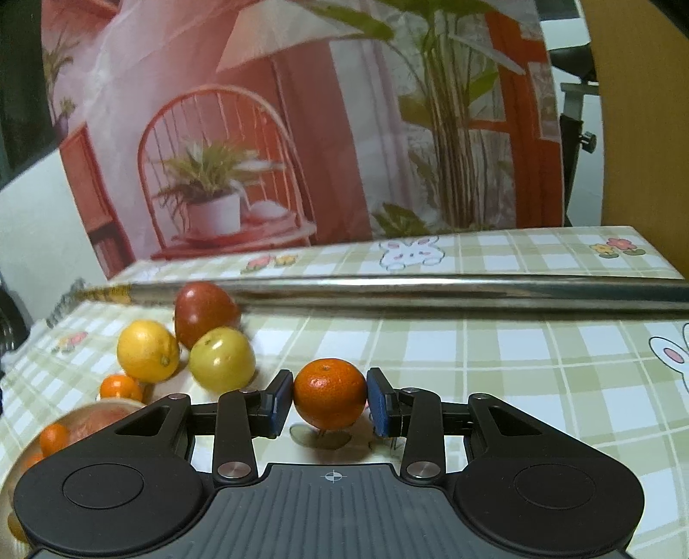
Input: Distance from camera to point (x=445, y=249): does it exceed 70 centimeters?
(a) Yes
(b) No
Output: b
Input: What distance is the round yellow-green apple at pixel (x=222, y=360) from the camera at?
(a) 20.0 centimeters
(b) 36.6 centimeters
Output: a
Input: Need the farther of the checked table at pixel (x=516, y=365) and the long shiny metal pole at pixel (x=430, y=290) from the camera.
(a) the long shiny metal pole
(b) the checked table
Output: a
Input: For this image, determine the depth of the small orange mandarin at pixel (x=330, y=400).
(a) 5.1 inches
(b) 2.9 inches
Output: a
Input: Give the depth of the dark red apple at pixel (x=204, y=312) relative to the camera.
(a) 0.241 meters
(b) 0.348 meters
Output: a
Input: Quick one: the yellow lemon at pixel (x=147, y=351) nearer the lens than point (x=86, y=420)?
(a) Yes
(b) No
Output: b
